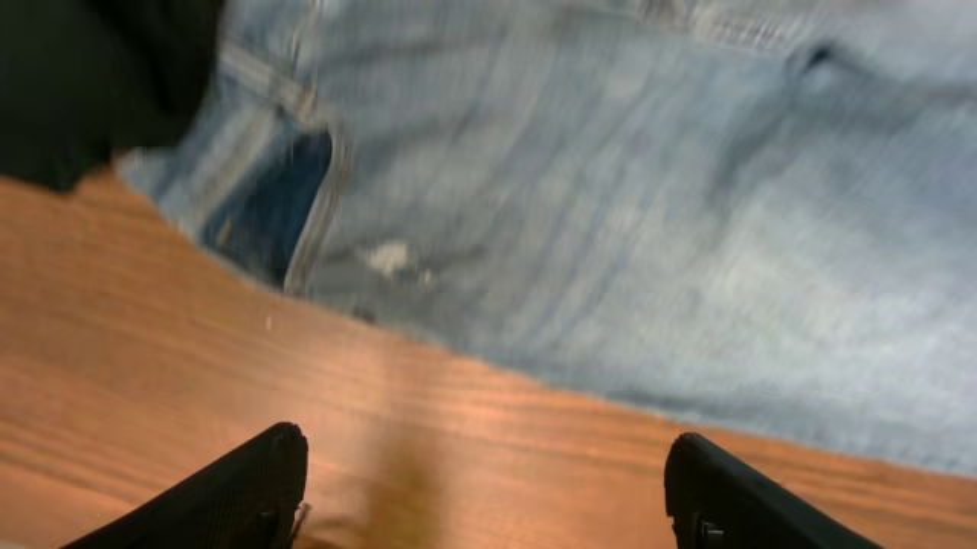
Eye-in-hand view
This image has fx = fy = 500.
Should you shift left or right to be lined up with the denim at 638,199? I'd say right.
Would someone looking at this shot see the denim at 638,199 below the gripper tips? No.
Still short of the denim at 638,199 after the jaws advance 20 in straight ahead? no
